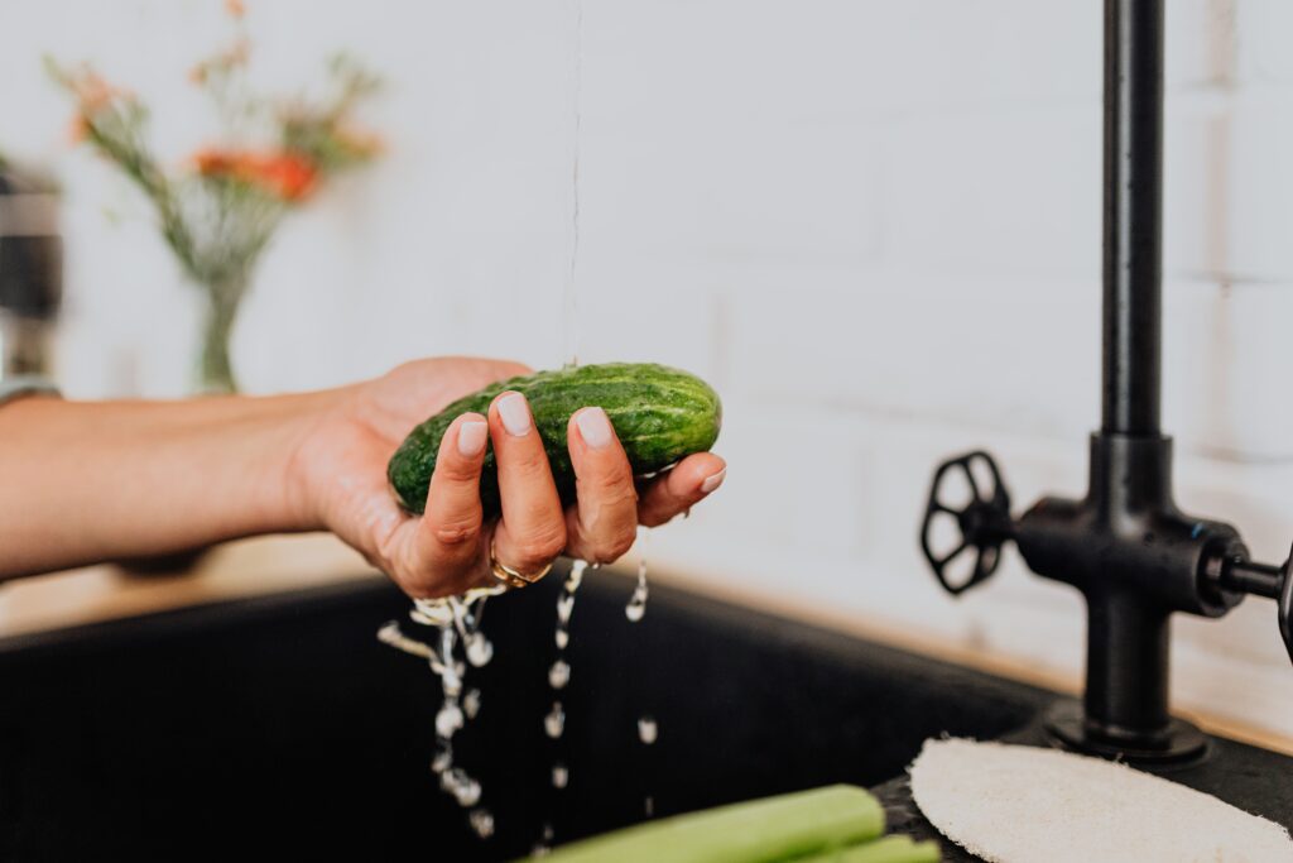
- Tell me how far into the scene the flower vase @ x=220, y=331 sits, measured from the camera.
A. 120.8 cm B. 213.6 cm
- A
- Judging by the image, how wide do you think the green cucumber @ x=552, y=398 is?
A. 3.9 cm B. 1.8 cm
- A
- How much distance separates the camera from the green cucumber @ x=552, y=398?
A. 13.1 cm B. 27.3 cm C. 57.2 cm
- C
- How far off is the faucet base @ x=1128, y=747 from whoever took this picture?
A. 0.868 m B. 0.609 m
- B
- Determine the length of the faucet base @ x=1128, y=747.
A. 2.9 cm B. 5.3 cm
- B
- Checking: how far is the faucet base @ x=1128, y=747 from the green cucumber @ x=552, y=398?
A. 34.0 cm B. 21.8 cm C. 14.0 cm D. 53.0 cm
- B
